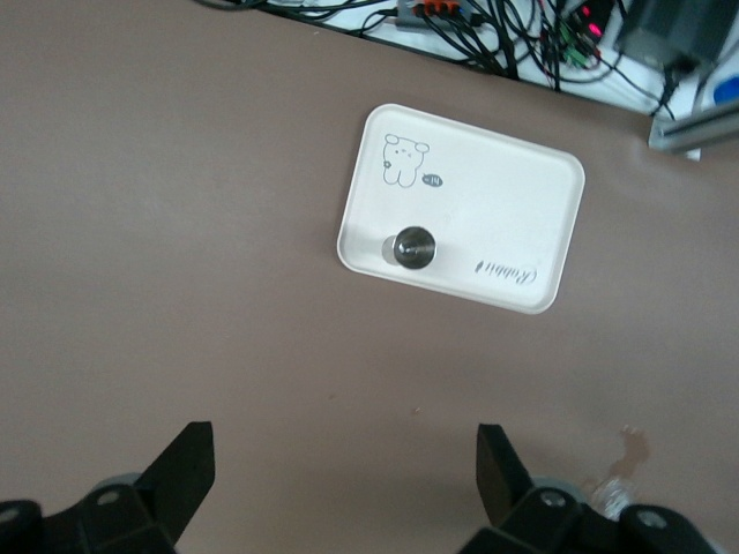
| the surface at (447,483) to the surface at (419,485) dist | 4.0 cm |
| the surface at (633,279) z distance from camera | 63.7 cm |
| the surface at (557,309) distance from lens | 62.7 cm |
